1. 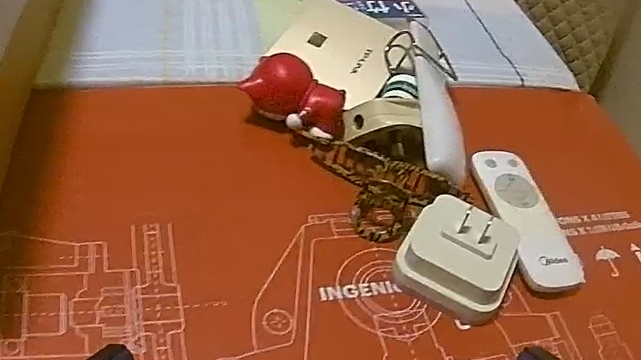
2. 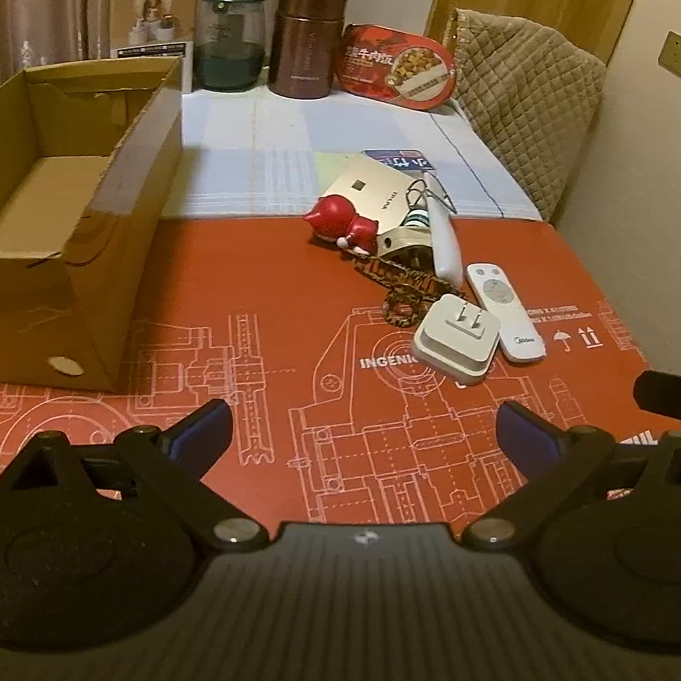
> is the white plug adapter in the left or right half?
Right
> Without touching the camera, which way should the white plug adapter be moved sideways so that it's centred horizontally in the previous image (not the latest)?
Left
